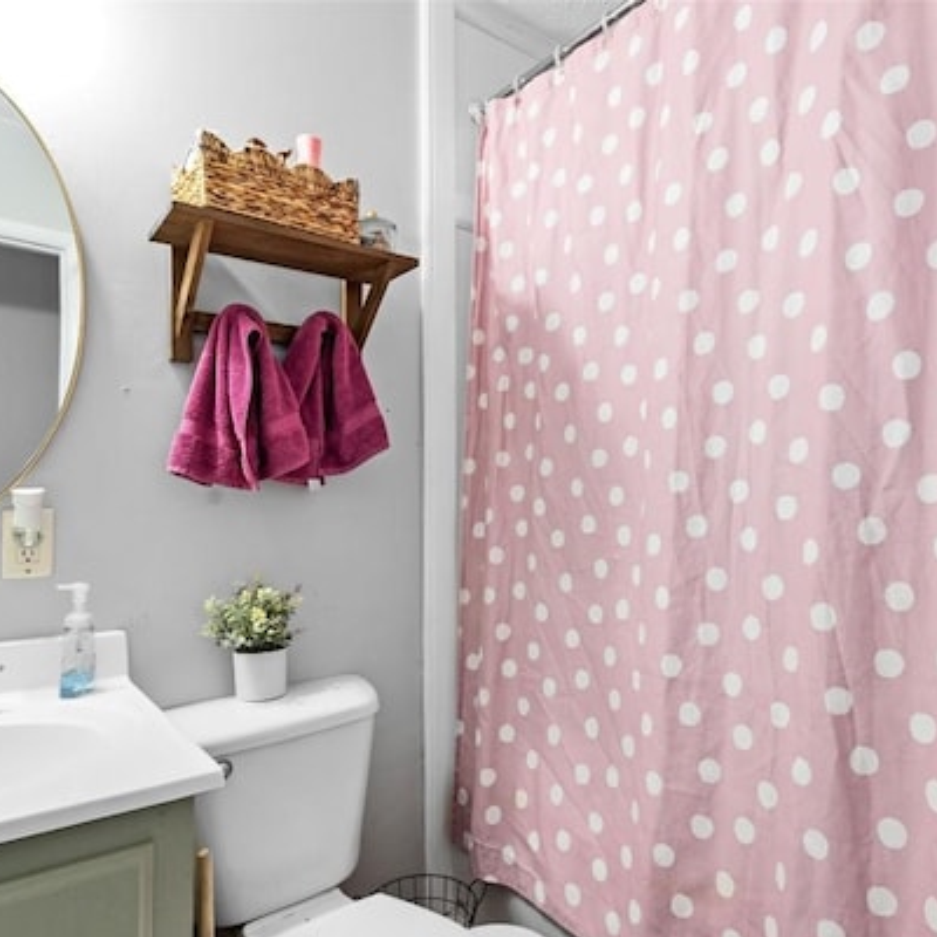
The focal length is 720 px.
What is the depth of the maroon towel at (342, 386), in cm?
140.3
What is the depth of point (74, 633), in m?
1.164
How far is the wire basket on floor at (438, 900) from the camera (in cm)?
166.1
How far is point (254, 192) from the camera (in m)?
1.207
